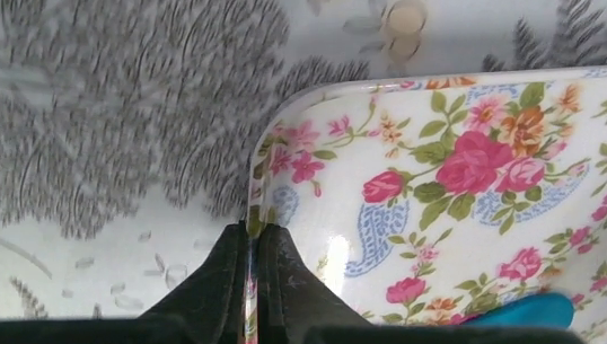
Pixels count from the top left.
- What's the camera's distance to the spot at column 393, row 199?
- Approximately 162 millimeters.
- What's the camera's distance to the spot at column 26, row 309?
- Approximately 151 millimeters.
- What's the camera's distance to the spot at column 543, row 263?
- Approximately 205 millimeters.
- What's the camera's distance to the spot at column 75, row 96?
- Approximately 117 millimeters.
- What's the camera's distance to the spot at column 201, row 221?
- Approximately 149 millimeters.
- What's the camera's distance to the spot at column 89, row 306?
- Approximately 157 millimeters.
